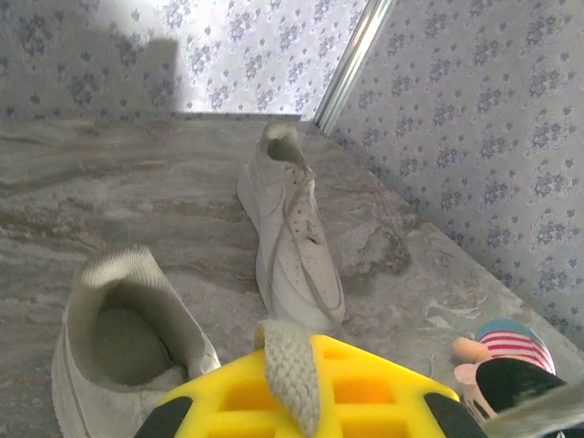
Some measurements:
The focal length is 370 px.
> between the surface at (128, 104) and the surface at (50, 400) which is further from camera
The surface at (128, 104)
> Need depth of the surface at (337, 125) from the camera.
Roughly 91.4 centimetres
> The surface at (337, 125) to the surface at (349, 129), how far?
Roughly 3.8 centimetres
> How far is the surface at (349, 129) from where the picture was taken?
Roughly 89.2 centimetres
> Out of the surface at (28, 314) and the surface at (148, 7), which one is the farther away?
The surface at (148, 7)
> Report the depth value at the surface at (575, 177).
Roughly 60.5 centimetres
